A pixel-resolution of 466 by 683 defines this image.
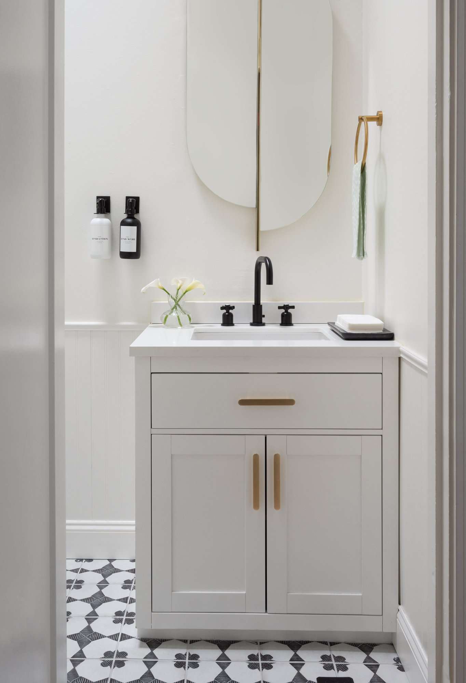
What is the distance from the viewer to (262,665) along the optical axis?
5.03 feet

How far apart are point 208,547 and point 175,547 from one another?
0.30ft

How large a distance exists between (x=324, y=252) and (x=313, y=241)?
6cm

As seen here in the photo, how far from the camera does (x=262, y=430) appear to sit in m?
1.57

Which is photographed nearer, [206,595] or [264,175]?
[206,595]

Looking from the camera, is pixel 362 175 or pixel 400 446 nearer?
pixel 400 446

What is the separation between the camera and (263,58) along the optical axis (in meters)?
2.03

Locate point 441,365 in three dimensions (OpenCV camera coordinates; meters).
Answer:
(0.35, 0.04, 0.98)

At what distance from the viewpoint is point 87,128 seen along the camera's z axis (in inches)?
82.1

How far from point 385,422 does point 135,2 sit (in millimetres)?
1703

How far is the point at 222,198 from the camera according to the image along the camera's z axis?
2094mm

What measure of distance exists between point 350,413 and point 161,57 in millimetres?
1439

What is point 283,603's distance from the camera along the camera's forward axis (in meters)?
1.58

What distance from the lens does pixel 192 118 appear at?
6.77ft

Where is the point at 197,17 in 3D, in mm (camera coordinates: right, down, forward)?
(-127, -1147, 2037)

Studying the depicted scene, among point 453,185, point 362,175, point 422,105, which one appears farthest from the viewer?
point 362,175

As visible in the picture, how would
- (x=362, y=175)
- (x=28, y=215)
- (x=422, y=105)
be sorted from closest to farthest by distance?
(x=28, y=215)
(x=422, y=105)
(x=362, y=175)

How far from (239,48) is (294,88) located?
24cm

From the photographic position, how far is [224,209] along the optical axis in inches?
83.2

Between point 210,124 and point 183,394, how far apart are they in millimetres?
1047

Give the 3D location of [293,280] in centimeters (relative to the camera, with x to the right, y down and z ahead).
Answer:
(22, -22, 213)

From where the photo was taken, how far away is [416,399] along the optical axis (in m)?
1.41

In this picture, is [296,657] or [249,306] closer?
[296,657]
